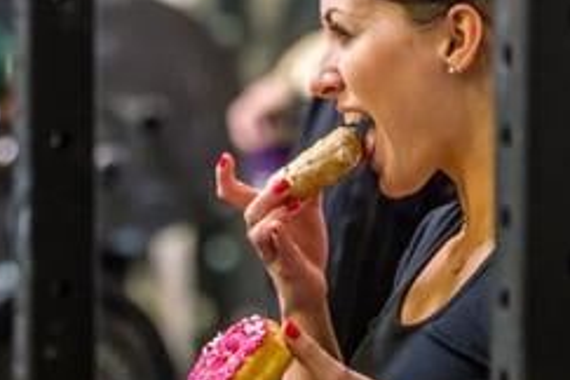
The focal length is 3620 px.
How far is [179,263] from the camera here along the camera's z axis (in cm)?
945

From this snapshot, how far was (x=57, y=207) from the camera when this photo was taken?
349 cm

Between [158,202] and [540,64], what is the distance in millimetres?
3905

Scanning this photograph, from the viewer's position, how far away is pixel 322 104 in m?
2.78

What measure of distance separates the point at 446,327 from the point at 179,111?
3235 mm

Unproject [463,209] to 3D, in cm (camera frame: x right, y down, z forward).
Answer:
(12, 1, 253)

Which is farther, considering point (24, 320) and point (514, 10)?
point (24, 320)

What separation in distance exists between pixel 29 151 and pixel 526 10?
1.34m

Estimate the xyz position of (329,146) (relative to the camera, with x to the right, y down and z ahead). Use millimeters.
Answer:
(32, -31, 2572)

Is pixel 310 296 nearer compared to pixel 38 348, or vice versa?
pixel 310 296

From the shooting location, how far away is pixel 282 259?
2.59 metres

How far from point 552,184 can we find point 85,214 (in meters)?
1.31

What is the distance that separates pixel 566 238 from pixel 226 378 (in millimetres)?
400

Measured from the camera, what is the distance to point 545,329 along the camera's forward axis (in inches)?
88.3

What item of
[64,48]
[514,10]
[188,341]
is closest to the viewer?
[514,10]

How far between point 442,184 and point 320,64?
0.20 metres

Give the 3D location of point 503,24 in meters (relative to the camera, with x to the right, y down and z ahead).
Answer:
(0.14, -0.10, 2.27)

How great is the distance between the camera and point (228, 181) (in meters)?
2.65

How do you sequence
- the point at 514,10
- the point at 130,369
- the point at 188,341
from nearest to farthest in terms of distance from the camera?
the point at 514,10 → the point at 130,369 → the point at 188,341

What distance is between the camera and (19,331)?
353cm

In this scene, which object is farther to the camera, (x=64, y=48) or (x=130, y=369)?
(x=130, y=369)

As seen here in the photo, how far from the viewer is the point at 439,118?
2519 millimetres

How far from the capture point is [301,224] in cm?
260
